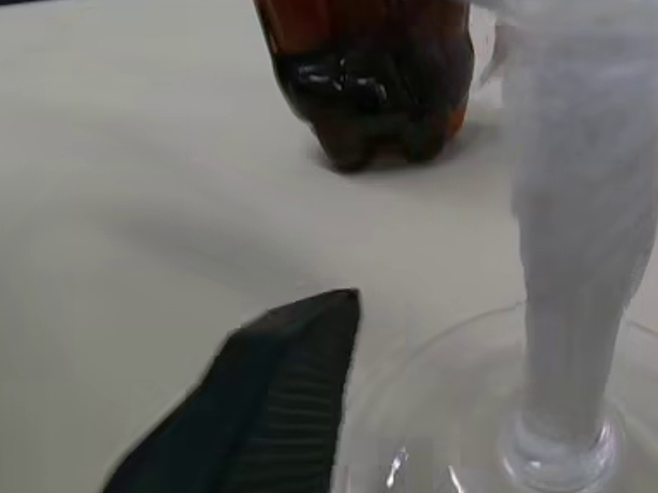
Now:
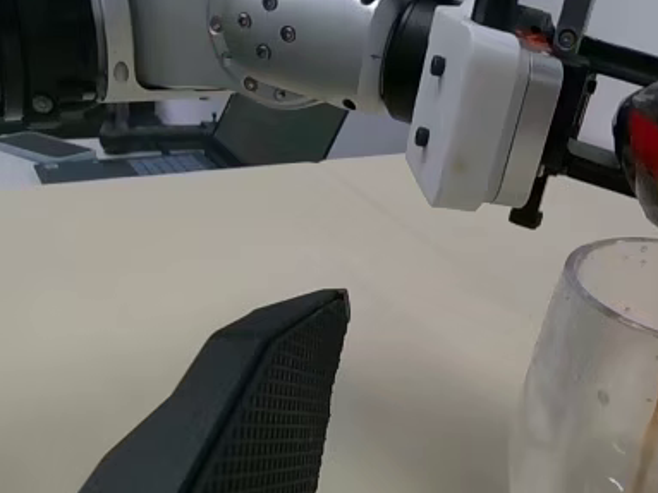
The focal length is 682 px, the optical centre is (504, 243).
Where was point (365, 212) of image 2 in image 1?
hidden
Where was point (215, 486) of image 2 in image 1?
on the gripper
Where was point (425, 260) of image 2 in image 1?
hidden
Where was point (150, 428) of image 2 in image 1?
on the gripper
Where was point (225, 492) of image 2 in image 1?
on the gripper
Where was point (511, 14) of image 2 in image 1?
out of view
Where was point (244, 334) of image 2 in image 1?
on the gripper
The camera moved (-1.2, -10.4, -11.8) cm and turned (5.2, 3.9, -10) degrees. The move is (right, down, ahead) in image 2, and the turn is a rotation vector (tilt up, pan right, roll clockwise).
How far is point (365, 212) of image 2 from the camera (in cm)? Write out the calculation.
Same point in image 1: hidden, so can't triangulate
Depth ≈ 59.9 cm
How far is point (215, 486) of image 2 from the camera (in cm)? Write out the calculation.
Same point in image 1: it moves with the camera, so can't triangulate
Depth ≈ 6.0 cm
